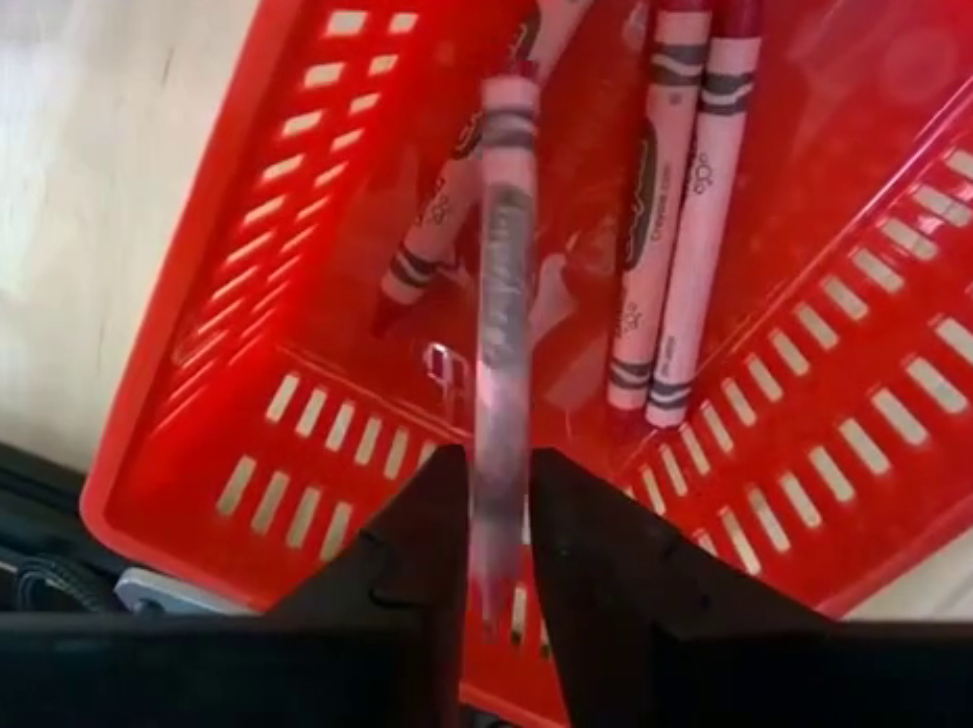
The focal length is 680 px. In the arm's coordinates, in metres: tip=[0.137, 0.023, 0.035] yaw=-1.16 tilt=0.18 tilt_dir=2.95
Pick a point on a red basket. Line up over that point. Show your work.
Red basket: pixel (898, 382)
Where the gripper would land: (506, 349)
Error right in the picture ~ 0.064 m
Error up in the picture ~ 0.014 m (measured parallel to the ground, though from here the point appears below the landing spot)
Picture right, in the arm's axes = (cos(yaw), sin(yaw)) = (cos(-1.16), sin(-1.16)) = (0.399, -0.917)
Picture up, in the arm's axes = (-sin(yaw), cos(yaw)) = (0.917, 0.399)
Move = error right * picture right + error up * picture up = 0.064 * (0.399, -0.917) + 0.014 * (0.917, 0.399) = (0.038, -0.053) m
Target = tip + move = (0.137, 0.023) + (0.038, -0.053) = (0.175, -0.030) m
Length of the move = sqrt(0.038**2 + (-0.053)**2) = 0.065 m
Already lined up (within 0.02 m)? 0.065 >= 0.02, so no
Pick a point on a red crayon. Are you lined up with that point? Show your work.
Red crayon: pixel (736, 28)
Where the gripper would land: (506, 349)
Error right in the picture ~ 0.035 m
Error up in the picture ~ 0.065 m
Picture right, in the arm's axes = (cos(yaw), sin(yaw)) = (cos(-1.16), sin(-1.16)) = (0.399, -0.917)
Picture up, in the arm's axes = (-sin(yaw), cos(yaw)) = (0.917, 0.399)
Move = error right * picture right + error up * picture up = 0.035 * (0.399, -0.917) + 0.065 * (0.917, 0.399) = (0.074, -0.006) m
Target = tip + move = (0.137, 0.023) + (0.074, -0.006) = (0.211, 0.017) m
Length of the move = sqrt(0.074**2 + (-0.006)**2) = 0.074 m
Lined up (within 0.02 m)? 0.074 >= 0.02, so no
